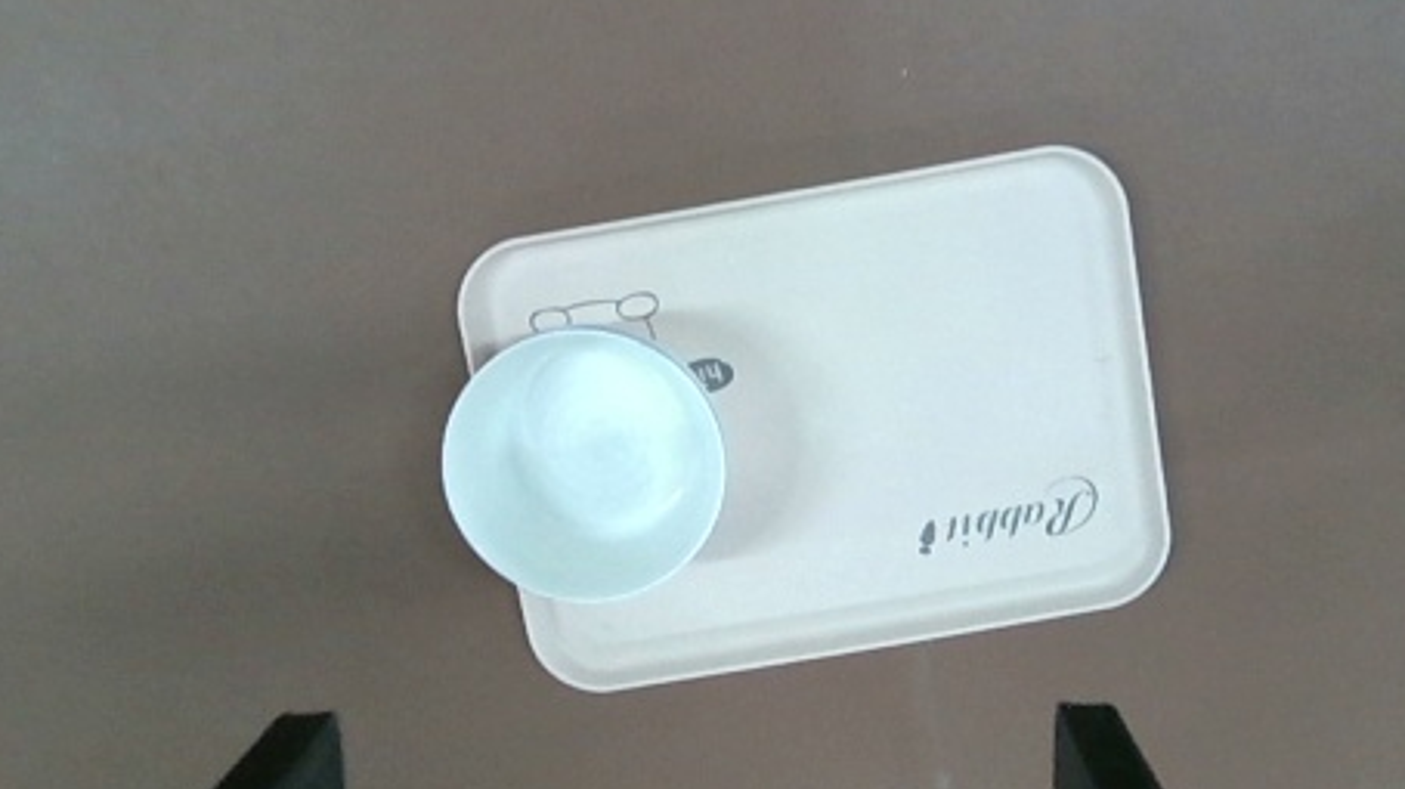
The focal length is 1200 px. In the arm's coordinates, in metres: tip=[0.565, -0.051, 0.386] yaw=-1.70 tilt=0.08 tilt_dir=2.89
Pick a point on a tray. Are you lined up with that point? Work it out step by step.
Tray: at (917, 354)
Going straight down, the gripper lands at: (766, 267)
Gap right in the image ≈ 0.069 m
Gap up in the image ≈ -0.041 m
Image right, in the arm's axes = (cos(yaw), sin(yaw)) = (cos(-1.70), sin(-1.70)) = (-0.129, -0.992)
Image up, in the arm's axes = (-sin(yaw), cos(yaw)) = (0.992, -0.129)
Move = gap right · image right + gap up · image up = 0.069 · (-0.129, -0.992) + (-0.041) · (0.992, -0.129) = (-0.050, -0.063) m
Target = tip + move = (0.565, -0.051) + (-0.050, -0.063) = (0.515, -0.114) m
Distance to move = √((-0.050)² + (-0.063)²) = 0.080 m
Lined up (within 0.02 m)? 0.080 ≥ 0.02, so no
